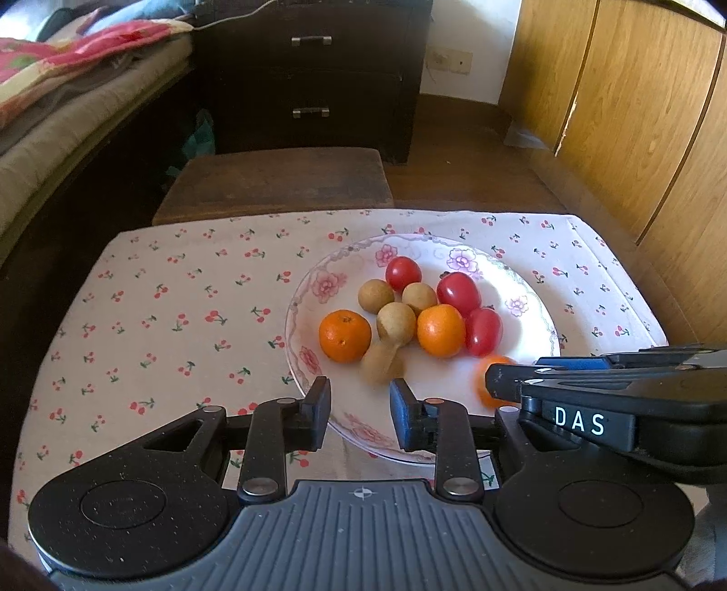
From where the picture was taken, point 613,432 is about 6.4 centimetres away.
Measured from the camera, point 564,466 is 6.1 centimetres away.
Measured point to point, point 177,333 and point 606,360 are 28.5 centimetres apart.
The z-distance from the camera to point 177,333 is 23.8 centimetres.
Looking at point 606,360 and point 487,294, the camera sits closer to point 606,360.
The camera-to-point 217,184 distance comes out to 37.4 centimetres.
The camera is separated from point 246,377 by 22.0 centimetres.
